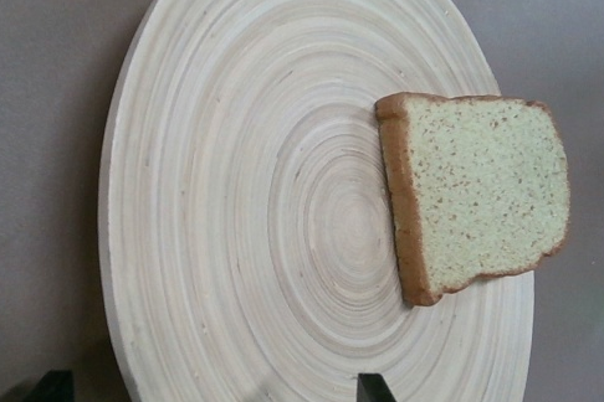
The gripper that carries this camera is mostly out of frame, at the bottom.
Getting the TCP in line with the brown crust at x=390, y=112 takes 8.8 centimetres to the right and 10.2 centimetres up.
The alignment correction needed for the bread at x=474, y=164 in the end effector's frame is 14.1 centimetres to the right and 7.3 centimetres up.
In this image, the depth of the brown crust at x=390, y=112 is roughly 26.0 centimetres.
